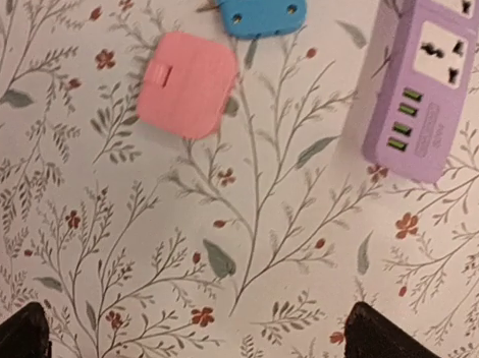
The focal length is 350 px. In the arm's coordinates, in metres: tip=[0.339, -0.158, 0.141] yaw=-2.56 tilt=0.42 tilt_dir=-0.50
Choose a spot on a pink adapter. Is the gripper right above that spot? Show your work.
Pink adapter: at (191, 75)
Going straight down, the gripper lands at: (241, 213)
Offset right in the image ≈ -0.031 m
Offset up in the image ≈ 0.091 m
Image right, in the arm's axes = (cos(yaw), sin(yaw)) = (cos(-2.56), sin(-2.56)) = (-0.836, -0.549)
Image up, in the arm's axes = (-sin(yaw), cos(yaw)) = (0.549, -0.836)
Move = offset right × image right + offset up × image up = -0.031 × (-0.836, -0.549) + 0.091 × (0.549, -0.836) = (0.076, -0.059) m
Target = tip + move = (0.339, -0.158) + (0.076, -0.059) = (0.415, -0.217) m
Distance to move = √(0.076² + (-0.059)²) = 0.096 m
Lined up (within 0.02 m)? 0.096 ≥ 0.02, so no
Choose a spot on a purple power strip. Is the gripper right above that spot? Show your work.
Purple power strip: at (413, 129)
Going straight down, the gripper lands at: (241, 213)
Offset right in the image ≈ 0.106 m
Offset up in the image ≈ 0.059 m
Image right, in the arm's axes = (cos(yaw), sin(yaw)) = (cos(-2.56), sin(-2.56)) = (-0.836, -0.549)
Image up, in the arm's axes = (-sin(yaw), cos(yaw)) = (0.549, -0.836)
Move = offset right × image right + offset up × image up = 0.106 × (-0.836, -0.549) + 0.059 × (0.549, -0.836) = (-0.056, -0.108) m
Target = tip + move = (0.339, -0.158) + (-0.056, -0.108) = (0.283, -0.266) m
Distance to move = √((-0.056)² + (-0.108)²) = 0.122 m
Lined up (within 0.02 m)? 0.122 ≥ 0.02, so no
